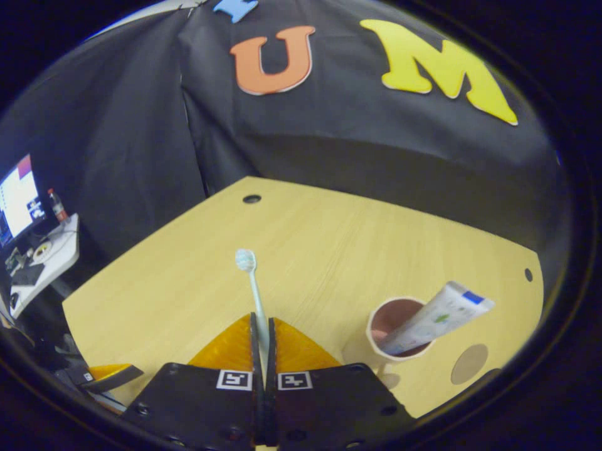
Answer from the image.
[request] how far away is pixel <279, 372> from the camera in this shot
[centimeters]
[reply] approx. 6.7 cm
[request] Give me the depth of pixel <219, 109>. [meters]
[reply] approx. 0.573 m
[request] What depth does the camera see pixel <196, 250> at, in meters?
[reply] approx. 0.398 m
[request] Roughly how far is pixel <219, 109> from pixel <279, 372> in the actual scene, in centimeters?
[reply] approx. 80.0 cm
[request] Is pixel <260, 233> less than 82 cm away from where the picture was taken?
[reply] yes
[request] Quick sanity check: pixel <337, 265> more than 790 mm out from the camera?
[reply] no
